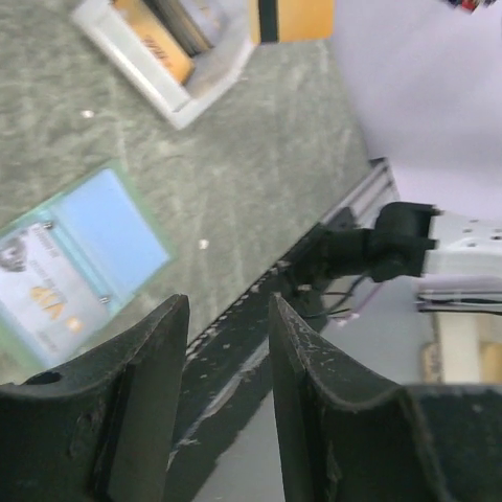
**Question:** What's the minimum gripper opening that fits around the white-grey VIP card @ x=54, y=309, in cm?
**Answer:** Edge to edge, the white-grey VIP card @ x=54, y=309 spans 6 centimeters.

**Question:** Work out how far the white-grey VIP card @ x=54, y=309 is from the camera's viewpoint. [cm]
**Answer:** From the viewpoint of this photo, the white-grey VIP card @ x=54, y=309 is 29 centimeters away.

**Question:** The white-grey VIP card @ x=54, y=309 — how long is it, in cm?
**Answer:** Physically, the white-grey VIP card @ x=54, y=309 is about 9 centimeters in length.

